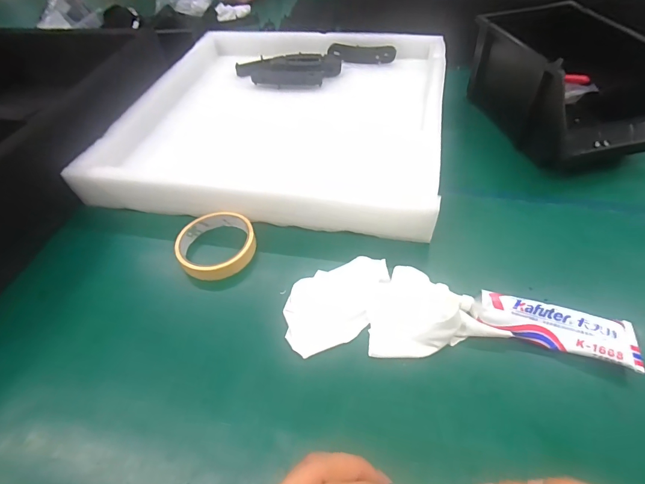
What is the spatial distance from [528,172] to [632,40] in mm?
208

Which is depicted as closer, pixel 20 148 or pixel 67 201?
pixel 20 148

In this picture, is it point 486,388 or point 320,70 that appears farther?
point 320,70

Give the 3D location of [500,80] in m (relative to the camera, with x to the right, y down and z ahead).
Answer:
(0.252, -0.228, 0.537)

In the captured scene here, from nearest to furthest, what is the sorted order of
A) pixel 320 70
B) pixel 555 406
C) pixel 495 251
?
pixel 555 406
pixel 495 251
pixel 320 70

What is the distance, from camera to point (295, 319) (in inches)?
14.53

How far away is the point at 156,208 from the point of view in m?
0.509

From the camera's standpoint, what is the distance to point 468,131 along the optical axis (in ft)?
1.795

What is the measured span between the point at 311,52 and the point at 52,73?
0.548m

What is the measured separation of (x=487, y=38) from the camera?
0.544 metres

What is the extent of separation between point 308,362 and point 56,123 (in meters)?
0.415

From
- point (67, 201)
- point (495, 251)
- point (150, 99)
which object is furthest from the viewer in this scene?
point (150, 99)

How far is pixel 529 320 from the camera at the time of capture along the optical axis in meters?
0.336

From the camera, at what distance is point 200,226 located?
1.527 feet

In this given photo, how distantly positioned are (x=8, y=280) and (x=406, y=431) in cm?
44.8

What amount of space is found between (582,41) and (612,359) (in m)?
0.455

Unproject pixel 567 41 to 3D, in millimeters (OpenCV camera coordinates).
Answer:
(354, -290, 549)

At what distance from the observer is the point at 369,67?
673 millimetres

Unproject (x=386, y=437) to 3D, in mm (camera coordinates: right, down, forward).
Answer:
(50, 153, 297)

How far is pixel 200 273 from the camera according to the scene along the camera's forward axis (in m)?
0.403

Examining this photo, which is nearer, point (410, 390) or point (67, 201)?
point (410, 390)

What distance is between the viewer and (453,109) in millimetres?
582

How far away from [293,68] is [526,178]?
0.417 meters
